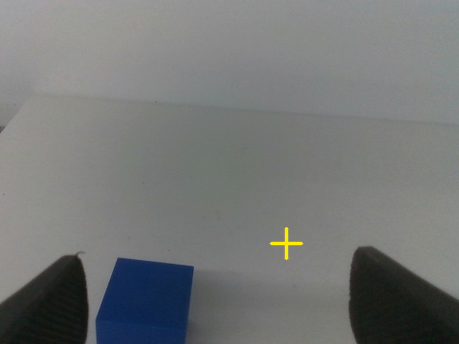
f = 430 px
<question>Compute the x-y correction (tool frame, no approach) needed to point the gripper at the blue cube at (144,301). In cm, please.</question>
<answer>left by 4.0 / down by 9.5</answer>
